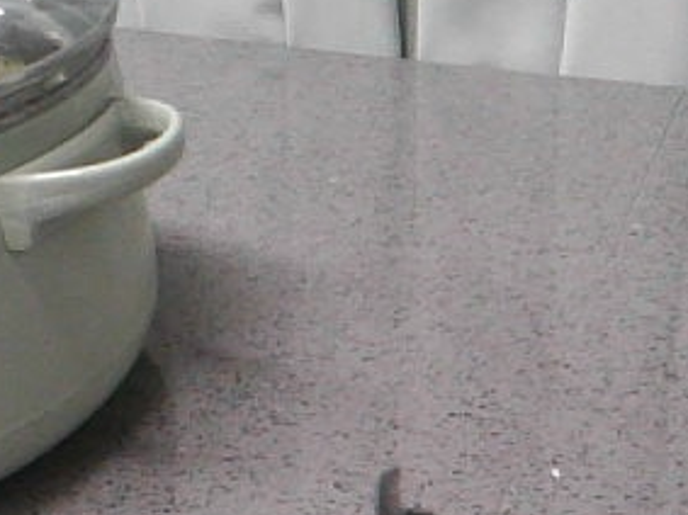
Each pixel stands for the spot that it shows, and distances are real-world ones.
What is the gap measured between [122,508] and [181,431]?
4.6 centimetres

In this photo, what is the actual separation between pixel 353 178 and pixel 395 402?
20.9 centimetres

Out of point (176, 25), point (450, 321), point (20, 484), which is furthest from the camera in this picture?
point (176, 25)

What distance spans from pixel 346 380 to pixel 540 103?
318mm

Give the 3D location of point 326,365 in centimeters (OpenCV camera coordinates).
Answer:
(-0.7, 4.4, 48.2)

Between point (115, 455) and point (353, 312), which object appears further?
point (353, 312)

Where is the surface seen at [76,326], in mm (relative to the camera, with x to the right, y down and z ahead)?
(-89, 23, 399)

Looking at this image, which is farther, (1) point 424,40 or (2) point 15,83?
(1) point 424,40

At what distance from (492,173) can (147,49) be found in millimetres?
304

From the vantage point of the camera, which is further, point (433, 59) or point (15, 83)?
point (433, 59)

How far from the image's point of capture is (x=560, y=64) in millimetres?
775

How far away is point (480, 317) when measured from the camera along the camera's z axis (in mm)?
512

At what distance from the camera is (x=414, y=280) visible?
541 mm

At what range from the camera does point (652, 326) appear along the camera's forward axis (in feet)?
1.649

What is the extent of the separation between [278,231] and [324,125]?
0.448ft

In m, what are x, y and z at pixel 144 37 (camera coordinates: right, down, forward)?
(-0.142, -0.157, 0.860)

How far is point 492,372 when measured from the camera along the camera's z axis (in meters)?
0.474

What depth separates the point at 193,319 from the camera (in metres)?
0.516

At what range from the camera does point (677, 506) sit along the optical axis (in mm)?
401

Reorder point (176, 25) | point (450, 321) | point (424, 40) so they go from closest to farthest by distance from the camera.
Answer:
point (450, 321) → point (424, 40) → point (176, 25)

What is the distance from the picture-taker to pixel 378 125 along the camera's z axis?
27.75 inches

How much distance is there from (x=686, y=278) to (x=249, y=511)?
0.793 feet

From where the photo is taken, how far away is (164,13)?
86.5 cm
